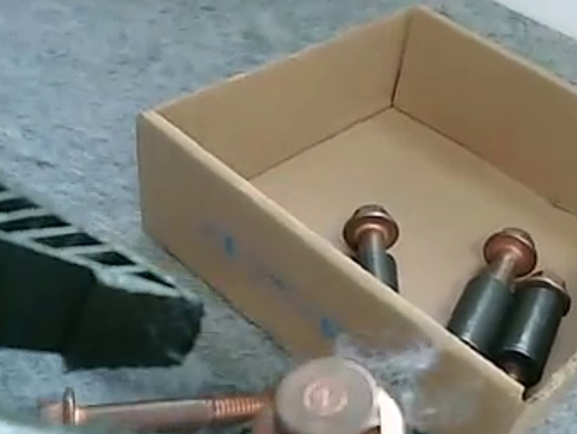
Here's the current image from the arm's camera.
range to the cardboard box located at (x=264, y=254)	23.4cm
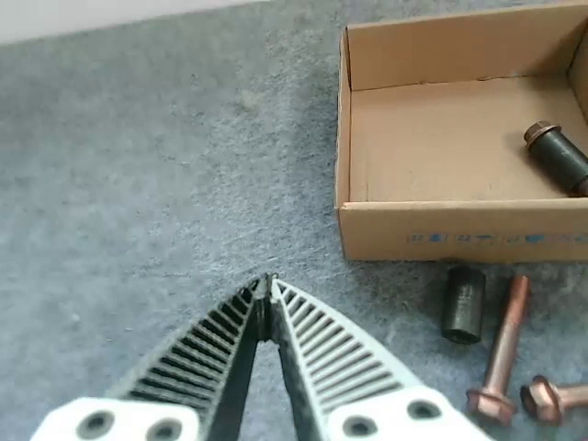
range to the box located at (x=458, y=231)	19.5cm
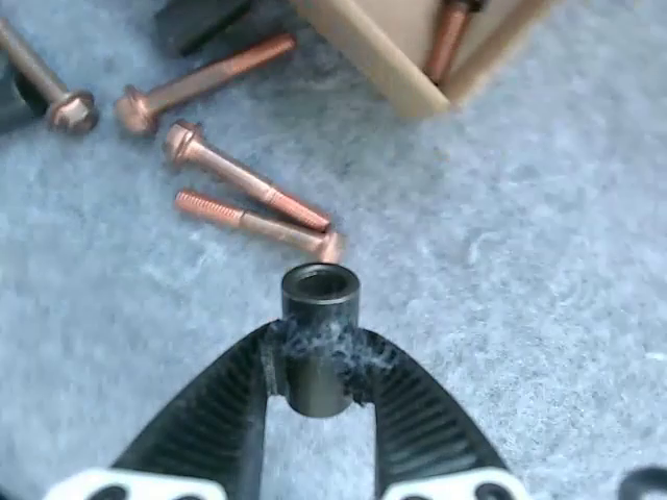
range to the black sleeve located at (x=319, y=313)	10.5cm
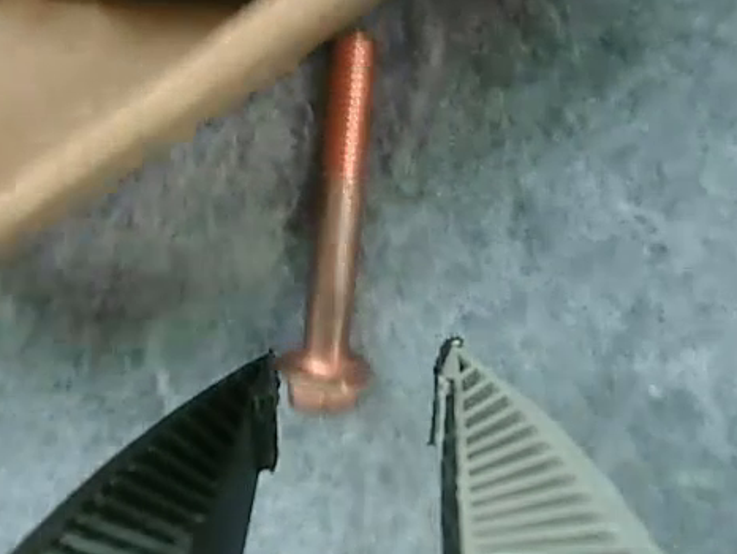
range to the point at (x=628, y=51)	13.9cm
